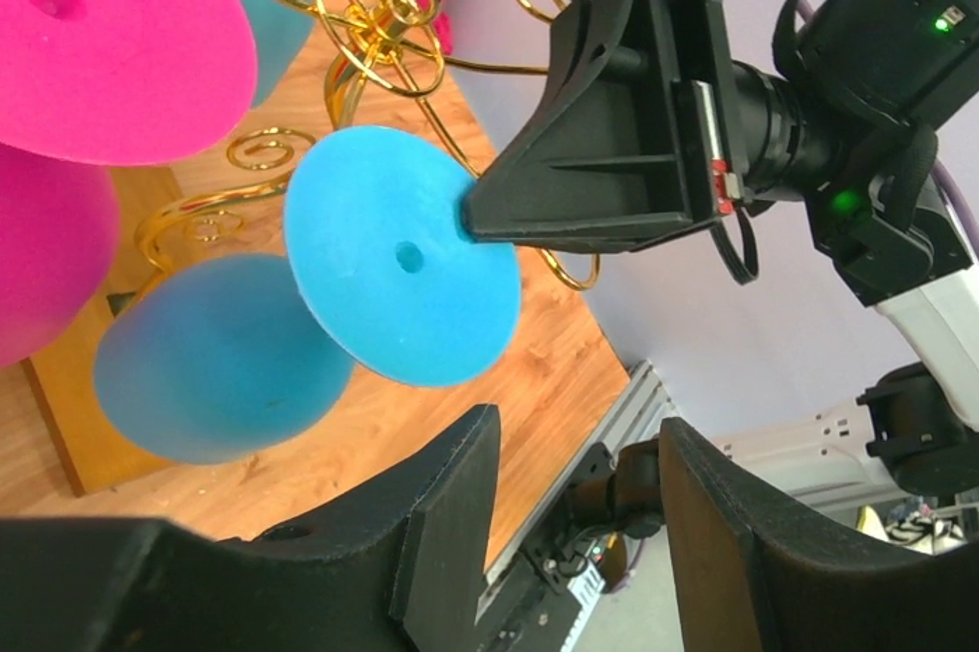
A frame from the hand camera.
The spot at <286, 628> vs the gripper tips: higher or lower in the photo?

lower

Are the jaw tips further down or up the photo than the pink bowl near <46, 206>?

down

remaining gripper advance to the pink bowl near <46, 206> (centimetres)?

4.7 centimetres

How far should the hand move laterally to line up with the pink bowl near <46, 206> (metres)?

left: 0.144 metres

